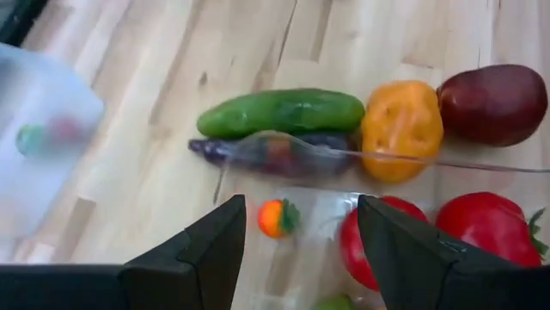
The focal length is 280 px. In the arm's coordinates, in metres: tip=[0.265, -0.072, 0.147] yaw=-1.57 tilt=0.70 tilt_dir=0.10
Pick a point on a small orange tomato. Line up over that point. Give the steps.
Small orange tomato: at (277, 218)
Spot straight below the gripper: (303, 236)
Gap right in the image ≈ -0.021 m
Gap up in the image ≈ 0.012 m
Image right, in the arm's axes = (cos(yaw), sin(yaw)) = (cos(-1.57), sin(-1.57)) = (0.001, -1.000)
Image up, in the arm's axes = (-sin(yaw), cos(yaw)) = (1.000, 0.001)
Move = gap right × image right + gap up × image up = -0.021 × (0.001, -1.000) + 0.012 × (1.000, 0.001) = (0.012, 0.021) m
Target = tip + move = (0.265, -0.072) + (0.012, 0.021) = (0.277, -0.051) m
Length of the move = √(0.012² + 0.021²) = 0.024 m
Lined up already (within 0.02 m)? 0.024 ≥ 0.02, so no
